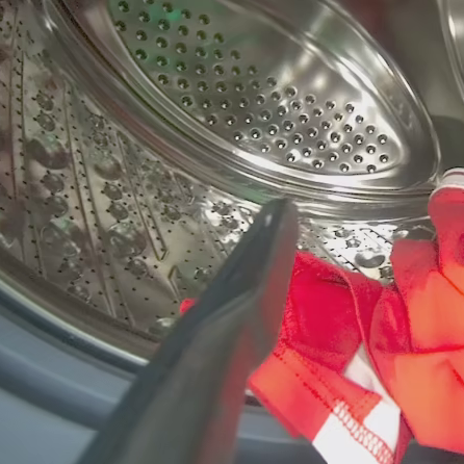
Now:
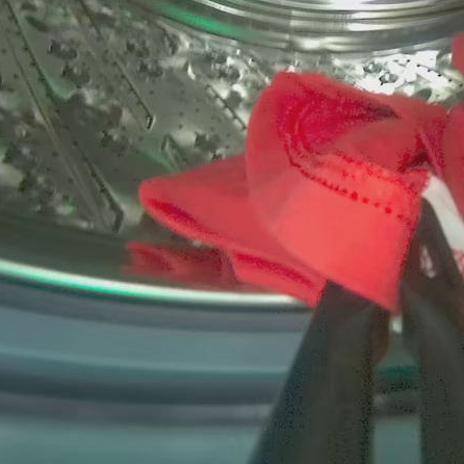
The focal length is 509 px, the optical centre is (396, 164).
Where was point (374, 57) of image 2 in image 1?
[344, 224]
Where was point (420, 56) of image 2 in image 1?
[381, 228]
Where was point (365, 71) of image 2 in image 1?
[336, 234]
